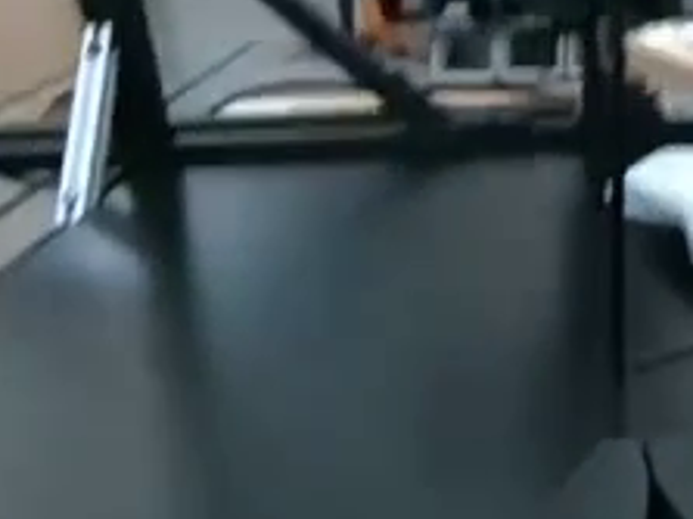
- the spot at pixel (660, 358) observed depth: 43.8cm
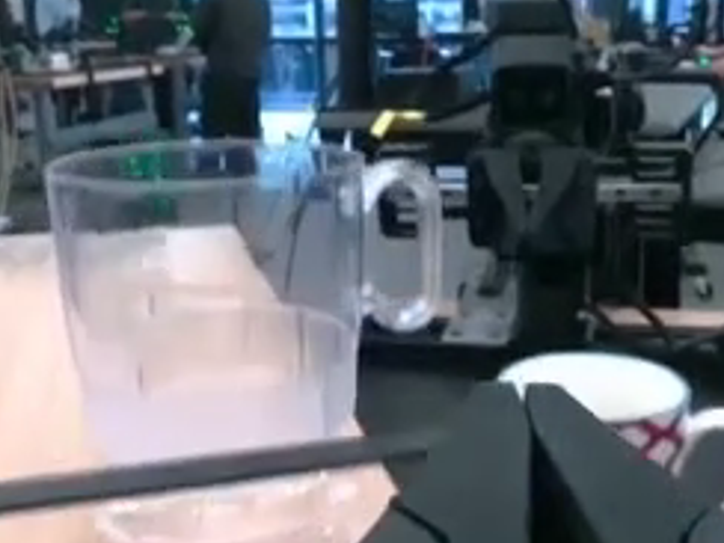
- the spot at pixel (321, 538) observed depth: 21.7cm
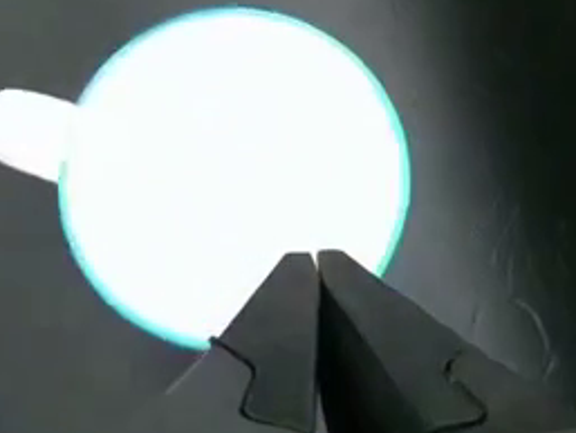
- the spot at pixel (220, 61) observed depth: 17.9cm
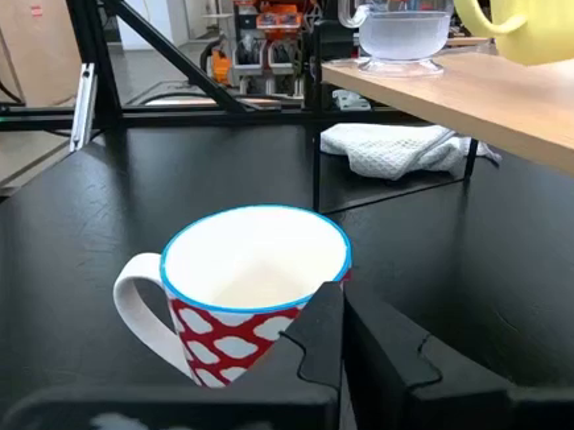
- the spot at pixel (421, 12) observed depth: 29.2cm
